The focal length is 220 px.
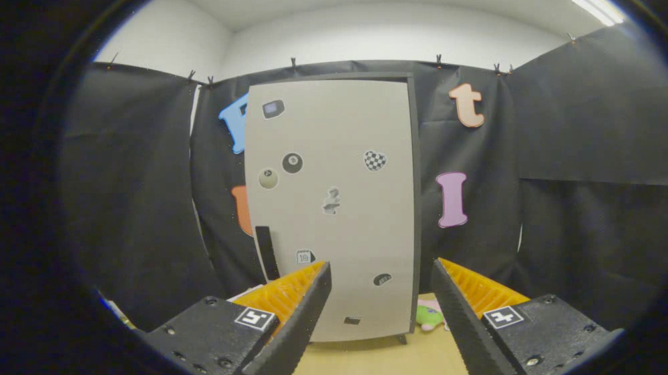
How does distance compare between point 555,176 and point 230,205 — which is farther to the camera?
point 230,205

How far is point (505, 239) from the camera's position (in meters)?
0.89

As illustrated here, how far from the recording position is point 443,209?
3.133 ft

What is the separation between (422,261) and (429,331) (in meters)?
0.47

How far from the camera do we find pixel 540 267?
62.3cm

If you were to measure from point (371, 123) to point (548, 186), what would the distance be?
36.88 inches

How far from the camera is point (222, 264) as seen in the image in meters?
1.07

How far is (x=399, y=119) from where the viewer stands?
417 millimetres

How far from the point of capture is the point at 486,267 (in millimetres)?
931

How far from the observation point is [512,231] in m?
0.87

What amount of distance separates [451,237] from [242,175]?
1.15 m

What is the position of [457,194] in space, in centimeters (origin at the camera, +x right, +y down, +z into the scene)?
(59.9, 4.4, 93.4)

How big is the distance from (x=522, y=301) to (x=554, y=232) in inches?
41.18

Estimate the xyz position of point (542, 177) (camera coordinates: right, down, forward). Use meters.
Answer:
(0.951, -0.045, 0.643)

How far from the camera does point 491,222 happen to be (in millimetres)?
905

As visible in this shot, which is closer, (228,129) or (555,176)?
(555,176)

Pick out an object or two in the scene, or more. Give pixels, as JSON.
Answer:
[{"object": "dark vertical handle", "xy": [266, 252]}, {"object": "black cloth wall", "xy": [582, 170]}, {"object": "shoe cabinet", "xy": [335, 203]}]
